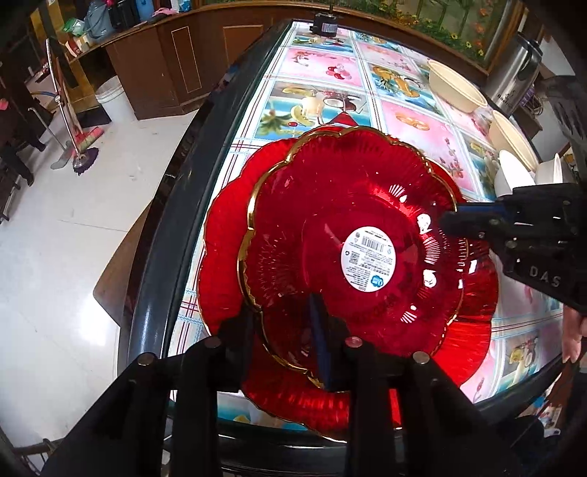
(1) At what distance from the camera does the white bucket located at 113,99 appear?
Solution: I'd say 104.1 centimetres.
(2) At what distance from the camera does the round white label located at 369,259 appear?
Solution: I'd say 14.9 centimetres.
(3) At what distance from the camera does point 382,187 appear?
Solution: I'd say 15.3 centimetres.
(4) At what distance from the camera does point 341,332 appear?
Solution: I'd say 8.6 centimetres.
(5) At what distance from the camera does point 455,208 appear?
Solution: I'd say 12.6 centimetres.
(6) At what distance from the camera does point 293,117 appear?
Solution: I'd say 22.1 centimetres.
